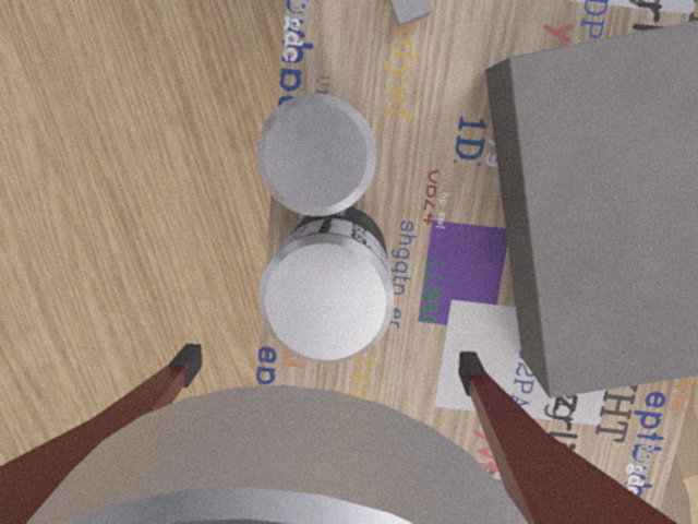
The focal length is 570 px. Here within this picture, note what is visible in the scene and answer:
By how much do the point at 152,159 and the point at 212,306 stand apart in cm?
33.0

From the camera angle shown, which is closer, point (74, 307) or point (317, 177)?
point (317, 177)

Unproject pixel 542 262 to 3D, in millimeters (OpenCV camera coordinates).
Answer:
(110, 0, 327)

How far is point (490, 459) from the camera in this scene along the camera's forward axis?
42.5 cm

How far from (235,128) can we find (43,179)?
420 millimetres

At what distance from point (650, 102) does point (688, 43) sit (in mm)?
34

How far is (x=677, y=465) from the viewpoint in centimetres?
42.2

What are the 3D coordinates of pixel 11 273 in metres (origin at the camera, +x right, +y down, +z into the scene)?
(-0.731, 0.025, 1.244)

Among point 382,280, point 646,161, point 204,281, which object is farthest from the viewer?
point 204,281

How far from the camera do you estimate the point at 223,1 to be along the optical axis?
43.73 inches

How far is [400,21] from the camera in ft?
1.136

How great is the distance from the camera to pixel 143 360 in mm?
1279

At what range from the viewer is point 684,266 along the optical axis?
325 mm

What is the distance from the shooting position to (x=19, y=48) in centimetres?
114.1

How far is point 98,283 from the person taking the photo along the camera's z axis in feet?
4.078

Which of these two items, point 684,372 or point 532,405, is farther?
point 532,405

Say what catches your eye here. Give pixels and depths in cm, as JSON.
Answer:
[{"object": "can", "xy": [328, 288], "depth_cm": 27.4}, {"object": "box", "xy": [602, 206], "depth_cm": 31.9}]

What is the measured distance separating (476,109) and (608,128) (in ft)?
0.289
